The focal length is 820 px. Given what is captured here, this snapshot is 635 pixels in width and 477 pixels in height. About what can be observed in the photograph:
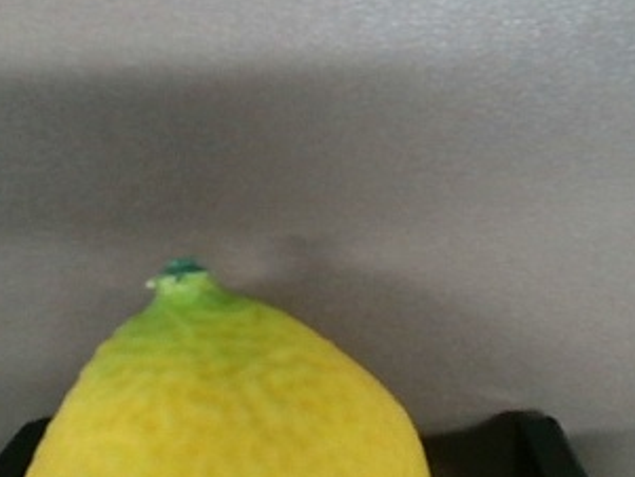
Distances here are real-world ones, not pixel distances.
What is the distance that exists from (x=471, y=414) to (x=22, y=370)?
0.260 feet

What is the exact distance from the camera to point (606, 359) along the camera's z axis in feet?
0.48

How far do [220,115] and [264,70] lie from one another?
0.01 meters

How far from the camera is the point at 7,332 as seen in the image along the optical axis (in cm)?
14.6

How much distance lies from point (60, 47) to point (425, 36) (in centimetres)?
6.1

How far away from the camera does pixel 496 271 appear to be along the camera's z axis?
14.2 centimetres

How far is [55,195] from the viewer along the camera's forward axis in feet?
0.46

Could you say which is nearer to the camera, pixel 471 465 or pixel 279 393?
pixel 279 393

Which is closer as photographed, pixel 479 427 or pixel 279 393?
pixel 279 393

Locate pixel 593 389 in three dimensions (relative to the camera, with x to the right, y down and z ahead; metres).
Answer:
(0.049, 0.026, 0.147)

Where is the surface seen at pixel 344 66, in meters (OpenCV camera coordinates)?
(0.005, -0.029, 0.134)

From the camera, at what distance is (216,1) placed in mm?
132

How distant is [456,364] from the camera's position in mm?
146

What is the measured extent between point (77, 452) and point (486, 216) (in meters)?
0.07

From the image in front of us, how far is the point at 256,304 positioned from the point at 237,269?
1.0 centimetres

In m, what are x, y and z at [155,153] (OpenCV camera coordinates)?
(-0.027, -0.015, 0.138)

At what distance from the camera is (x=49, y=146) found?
0.453ft

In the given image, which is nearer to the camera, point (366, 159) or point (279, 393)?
point (279, 393)

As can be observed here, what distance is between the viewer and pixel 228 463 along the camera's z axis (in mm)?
106

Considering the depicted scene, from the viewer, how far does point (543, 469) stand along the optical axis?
0.441ft
